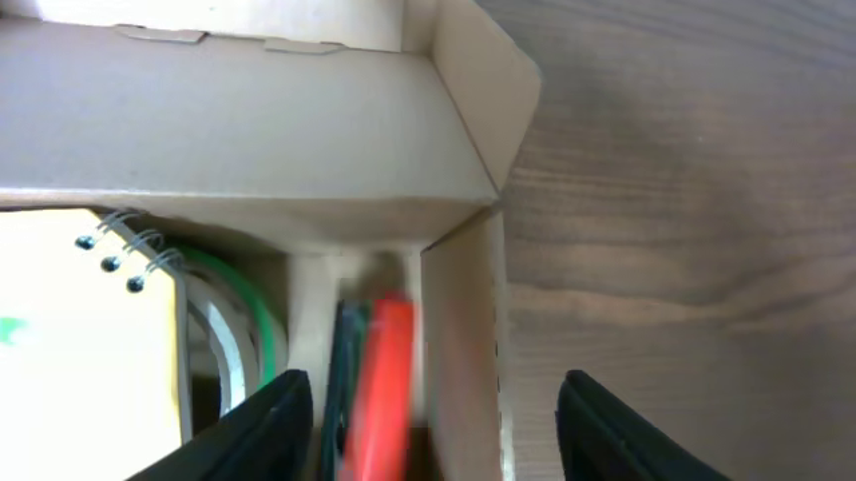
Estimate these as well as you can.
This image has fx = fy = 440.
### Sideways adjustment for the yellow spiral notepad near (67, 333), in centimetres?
Left by 9.0 centimetres.

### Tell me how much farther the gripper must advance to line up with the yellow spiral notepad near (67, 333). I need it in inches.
0.6 inches.

